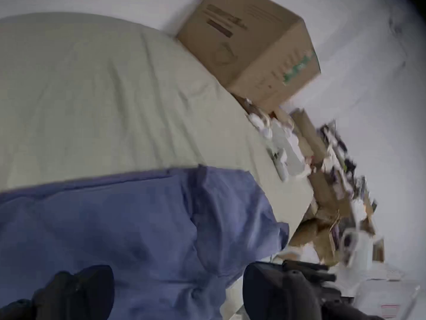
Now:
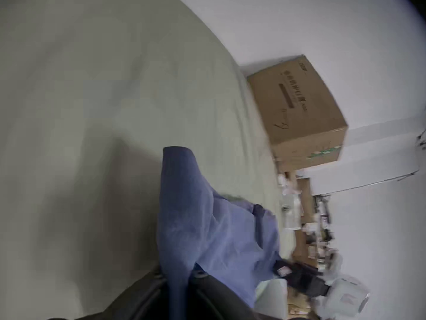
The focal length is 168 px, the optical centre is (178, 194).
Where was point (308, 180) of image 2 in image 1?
[302, 111]
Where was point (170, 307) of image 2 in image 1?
moved
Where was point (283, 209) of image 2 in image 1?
[274, 156]
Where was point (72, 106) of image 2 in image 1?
out of view
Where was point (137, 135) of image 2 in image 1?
out of view
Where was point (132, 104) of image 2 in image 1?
out of view
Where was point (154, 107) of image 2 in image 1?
out of view
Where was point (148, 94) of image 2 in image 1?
out of view
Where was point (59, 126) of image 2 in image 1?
out of view
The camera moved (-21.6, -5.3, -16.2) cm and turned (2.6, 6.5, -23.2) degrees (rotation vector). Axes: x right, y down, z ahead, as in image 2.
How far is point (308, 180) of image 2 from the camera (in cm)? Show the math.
Match in image 1: (302, 111)
Lens distortion: too large to triangulate
Depth ≈ 152.7 cm
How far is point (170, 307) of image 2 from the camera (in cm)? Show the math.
Match in image 1: it moved, so can't triangulate
Depth ≈ 7.6 cm
